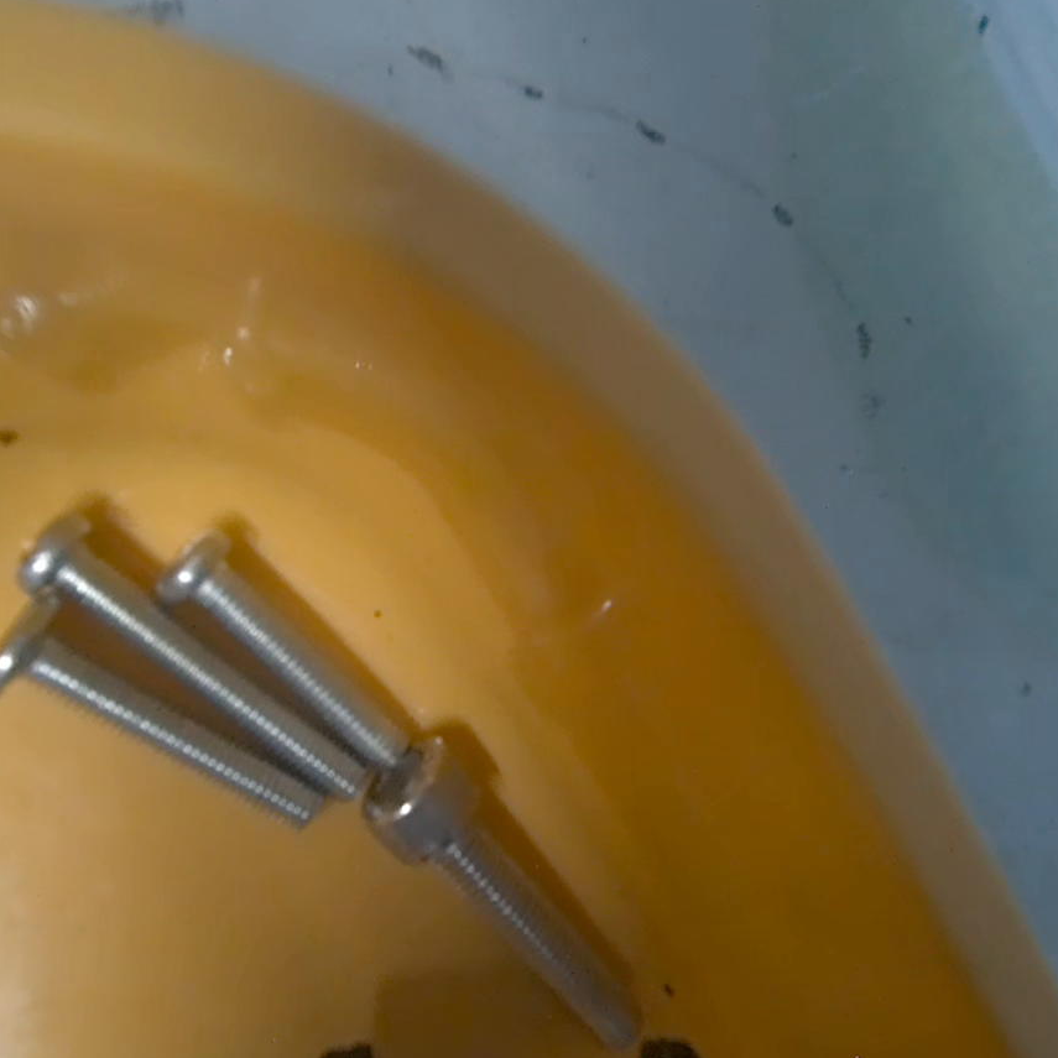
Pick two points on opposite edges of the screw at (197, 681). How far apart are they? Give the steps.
Physical span ≈ 3.9 cm
Endpoints: (36, 539), (313, 783)
Apparent span = √((313 - 36)² + (783 - 539)²) = 369 px
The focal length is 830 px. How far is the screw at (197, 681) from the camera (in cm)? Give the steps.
Depth = focal length · physical span / apparent span = 830 · 3.9 / 369 = 8.8 cm
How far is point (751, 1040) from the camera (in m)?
0.124
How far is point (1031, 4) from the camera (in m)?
0.130
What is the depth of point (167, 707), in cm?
9.4
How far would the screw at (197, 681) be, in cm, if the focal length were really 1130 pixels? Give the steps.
Depth = focal length · physical span / apparent span = 1130 · 3.9 / 369 = 11.9 cm
